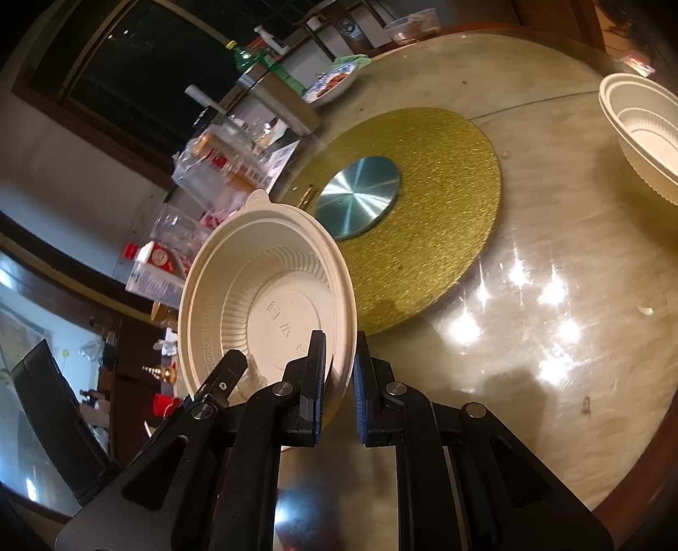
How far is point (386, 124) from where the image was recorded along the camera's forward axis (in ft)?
1.043

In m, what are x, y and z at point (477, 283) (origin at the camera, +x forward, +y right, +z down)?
(0.190, 0.115, 0.005)

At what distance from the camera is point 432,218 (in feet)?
0.712

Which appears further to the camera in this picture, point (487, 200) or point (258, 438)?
point (487, 200)

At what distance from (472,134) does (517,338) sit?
0.207 meters

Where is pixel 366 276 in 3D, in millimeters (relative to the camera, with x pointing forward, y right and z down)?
(240, 28, -1)

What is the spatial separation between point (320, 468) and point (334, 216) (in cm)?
27.2

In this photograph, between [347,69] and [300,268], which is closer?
[300,268]

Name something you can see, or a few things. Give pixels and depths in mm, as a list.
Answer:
- metal disc (358, 195): 283 mm

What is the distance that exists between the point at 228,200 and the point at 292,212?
0.412 meters

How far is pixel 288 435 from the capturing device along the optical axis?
0.220ft

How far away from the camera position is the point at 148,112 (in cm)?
102.0

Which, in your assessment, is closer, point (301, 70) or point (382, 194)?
point (382, 194)

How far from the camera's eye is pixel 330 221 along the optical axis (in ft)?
0.976

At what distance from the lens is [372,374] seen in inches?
3.54

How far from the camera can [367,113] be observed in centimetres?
40.2

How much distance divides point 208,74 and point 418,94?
141.1 centimetres

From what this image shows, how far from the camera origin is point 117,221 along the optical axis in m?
1.226
